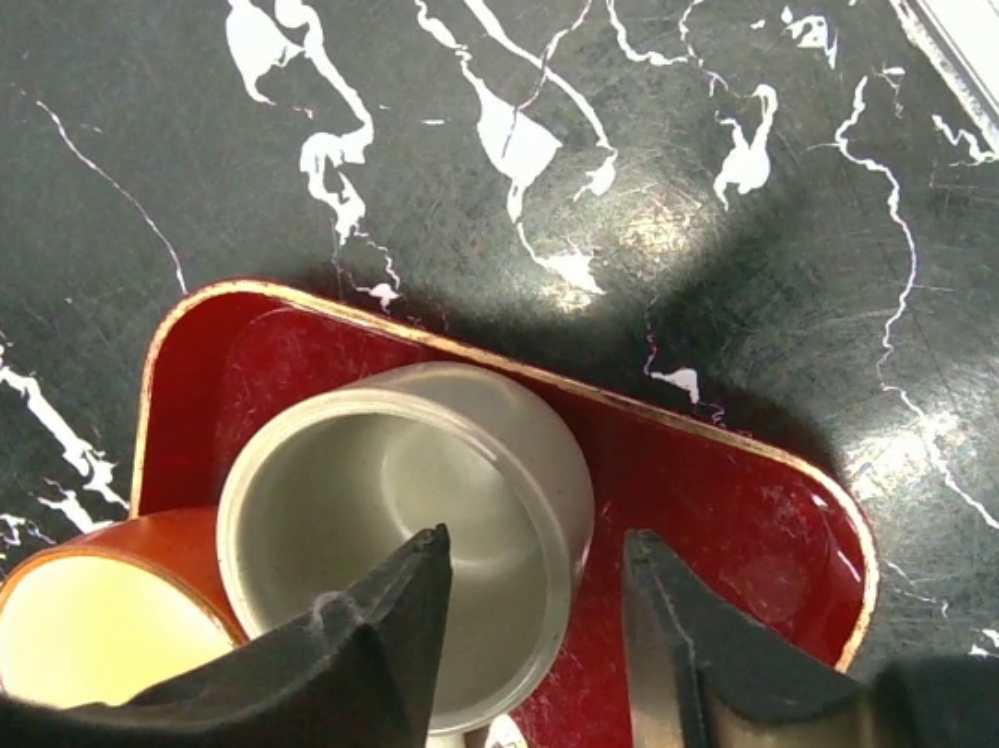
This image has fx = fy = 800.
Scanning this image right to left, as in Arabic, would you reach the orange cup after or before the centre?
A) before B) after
B
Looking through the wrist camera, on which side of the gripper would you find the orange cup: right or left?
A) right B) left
B
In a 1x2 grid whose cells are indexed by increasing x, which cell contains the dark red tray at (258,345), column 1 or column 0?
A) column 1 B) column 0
B
